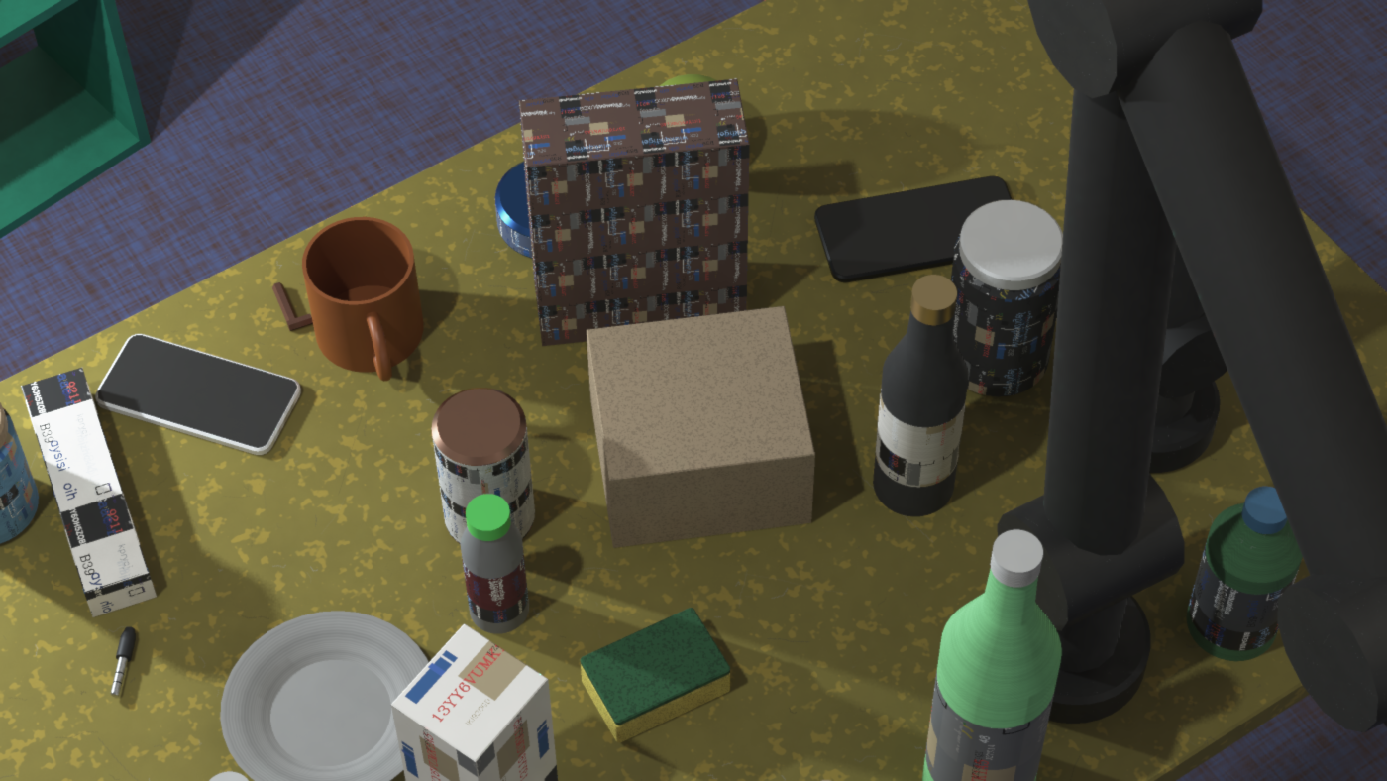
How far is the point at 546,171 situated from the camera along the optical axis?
6.305 feet

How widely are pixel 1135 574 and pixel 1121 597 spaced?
0.022 m

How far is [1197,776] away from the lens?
260.4cm

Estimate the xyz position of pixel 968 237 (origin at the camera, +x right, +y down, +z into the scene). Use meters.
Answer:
(0.198, -0.110, 1.962)

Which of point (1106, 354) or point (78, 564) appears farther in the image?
point (78, 564)

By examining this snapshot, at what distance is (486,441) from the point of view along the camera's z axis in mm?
1890

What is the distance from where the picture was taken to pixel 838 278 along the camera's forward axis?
2.118 m

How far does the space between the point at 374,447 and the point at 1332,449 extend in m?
0.845

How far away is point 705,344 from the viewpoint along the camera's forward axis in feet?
6.486

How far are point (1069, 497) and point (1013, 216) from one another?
0.312 metres

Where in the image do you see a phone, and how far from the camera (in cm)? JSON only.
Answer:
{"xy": [901, 228], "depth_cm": 214.3}

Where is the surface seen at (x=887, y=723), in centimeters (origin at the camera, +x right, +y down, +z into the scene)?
(13.5, 23.1, 189.9)

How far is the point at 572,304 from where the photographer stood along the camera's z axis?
2.050 m

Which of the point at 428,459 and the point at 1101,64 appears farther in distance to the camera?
the point at 428,459

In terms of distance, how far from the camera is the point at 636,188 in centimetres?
195.0

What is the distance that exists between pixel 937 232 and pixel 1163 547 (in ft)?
1.449

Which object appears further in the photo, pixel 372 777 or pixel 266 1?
pixel 266 1

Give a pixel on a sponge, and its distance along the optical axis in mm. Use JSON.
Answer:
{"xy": [655, 674], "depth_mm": 1885}

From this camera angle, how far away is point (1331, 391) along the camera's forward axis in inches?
55.50
